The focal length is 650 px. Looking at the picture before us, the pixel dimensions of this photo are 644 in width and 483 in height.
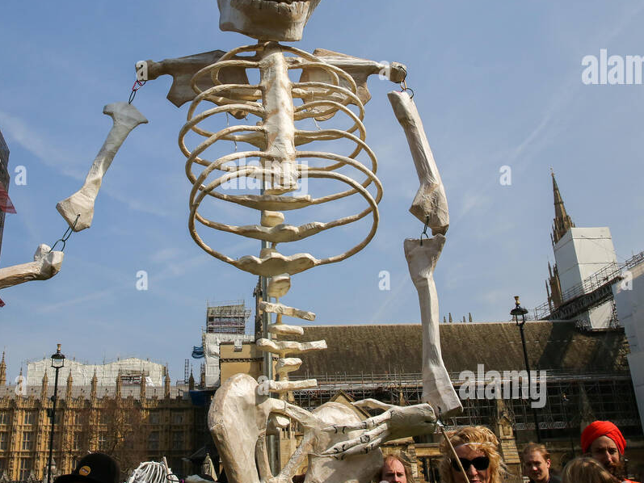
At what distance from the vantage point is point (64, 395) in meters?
59.5

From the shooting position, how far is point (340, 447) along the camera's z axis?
5114 mm

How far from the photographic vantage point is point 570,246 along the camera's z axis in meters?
55.6

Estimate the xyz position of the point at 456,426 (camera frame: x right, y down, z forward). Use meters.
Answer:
(8.21, 11.41, 41.63)

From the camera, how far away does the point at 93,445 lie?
176 feet

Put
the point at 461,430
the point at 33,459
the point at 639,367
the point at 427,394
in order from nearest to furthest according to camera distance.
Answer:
the point at 461,430 → the point at 427,394 → the point at 639,367 → the point at 33,459

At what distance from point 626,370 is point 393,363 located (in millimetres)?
16057

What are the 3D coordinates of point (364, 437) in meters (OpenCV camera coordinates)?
(0.32, 1.52, 5.18)

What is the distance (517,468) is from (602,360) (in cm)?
1269

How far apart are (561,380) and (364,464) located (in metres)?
43.0

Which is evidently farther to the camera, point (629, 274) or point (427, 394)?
point (629, 274)

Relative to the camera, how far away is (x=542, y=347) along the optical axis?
48945 millimetres

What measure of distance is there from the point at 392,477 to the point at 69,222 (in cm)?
355

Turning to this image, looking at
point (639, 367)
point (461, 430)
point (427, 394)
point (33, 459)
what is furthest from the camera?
point (33, 459)

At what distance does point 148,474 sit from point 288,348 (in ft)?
22.4

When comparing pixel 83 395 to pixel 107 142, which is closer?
pixel 107 142

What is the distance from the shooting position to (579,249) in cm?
5513

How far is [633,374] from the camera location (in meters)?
43.5

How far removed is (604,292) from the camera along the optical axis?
48129 mm

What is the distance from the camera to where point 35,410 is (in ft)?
186

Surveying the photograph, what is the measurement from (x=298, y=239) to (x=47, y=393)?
204ft

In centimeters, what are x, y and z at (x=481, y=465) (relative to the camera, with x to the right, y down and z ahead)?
(95, 134, 404)
